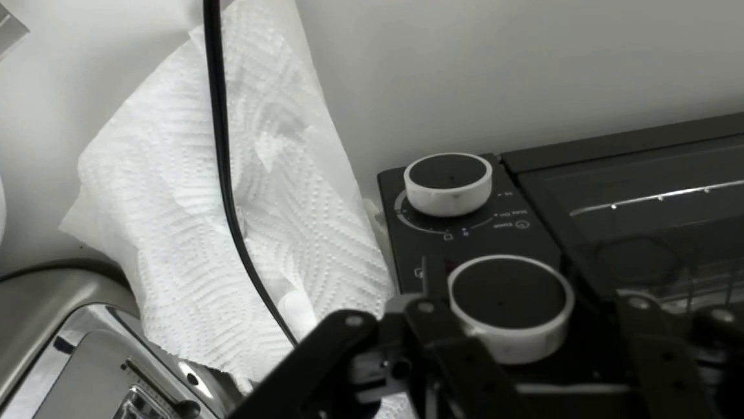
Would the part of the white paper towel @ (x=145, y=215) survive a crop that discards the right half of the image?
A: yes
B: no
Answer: A
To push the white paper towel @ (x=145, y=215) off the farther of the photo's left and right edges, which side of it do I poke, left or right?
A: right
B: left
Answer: B
